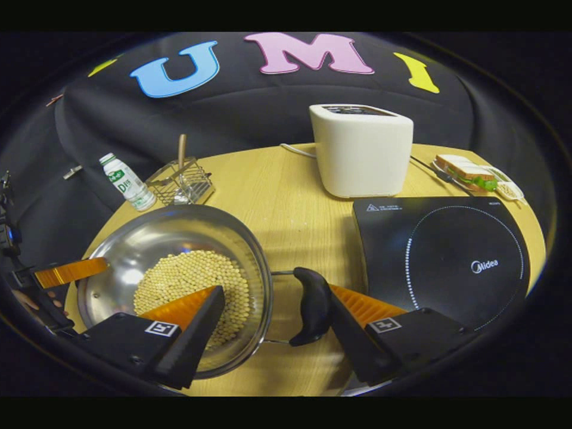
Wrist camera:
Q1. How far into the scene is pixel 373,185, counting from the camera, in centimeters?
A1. 24.9 cm or so.

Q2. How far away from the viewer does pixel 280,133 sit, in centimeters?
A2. That's 60.1 cm.

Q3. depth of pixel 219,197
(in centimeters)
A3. 36.5 cm.

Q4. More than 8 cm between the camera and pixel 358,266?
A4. Yep

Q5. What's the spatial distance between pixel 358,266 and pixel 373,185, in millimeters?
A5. About 141 mm.

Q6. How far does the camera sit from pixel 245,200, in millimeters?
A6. Roughly 340 mm from the viewpoint.

